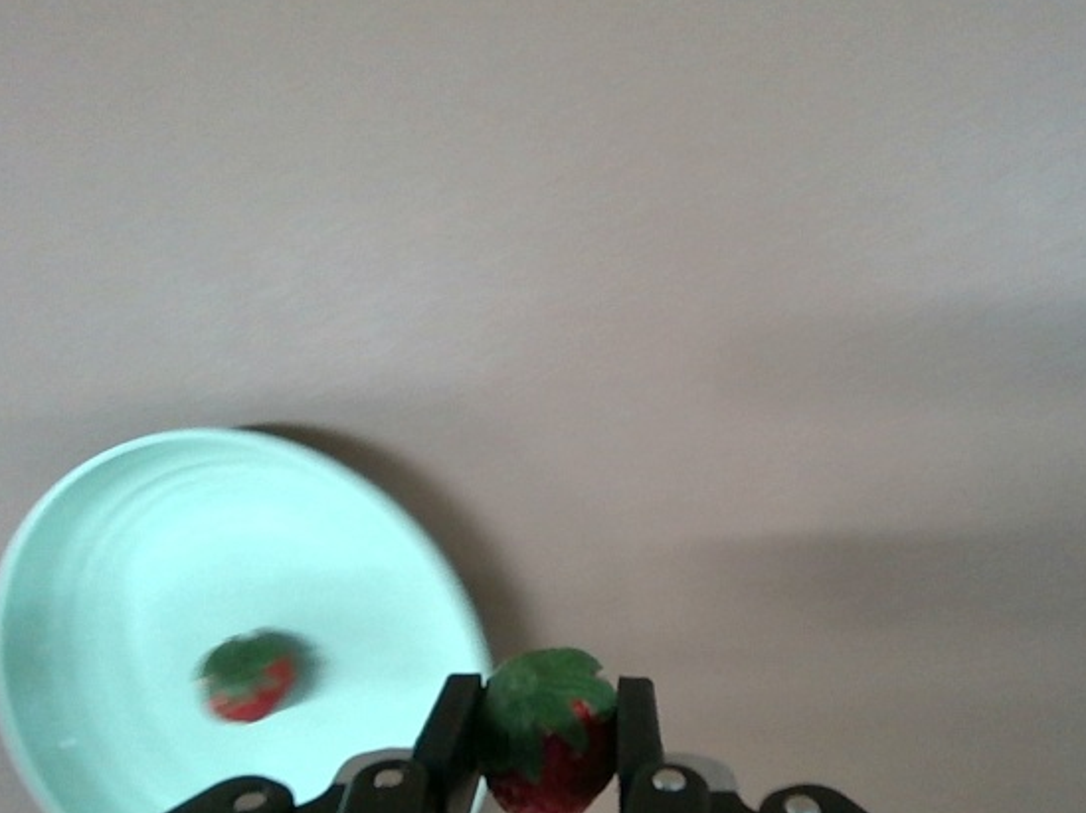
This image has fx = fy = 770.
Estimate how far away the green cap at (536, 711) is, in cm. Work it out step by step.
Physical span: about 2.8 cm
Edges: (480, 748), (601, 669)
Apparent span = sqrt((601 - 480)^2 + (748 - 669)^2) = 145 px
Distance = focal length * physical span / apparent span = 770 * 2.8 / 145 = 14.9 cm
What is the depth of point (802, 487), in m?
0.268
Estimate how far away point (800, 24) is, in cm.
24.3
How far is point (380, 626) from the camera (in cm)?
29.1
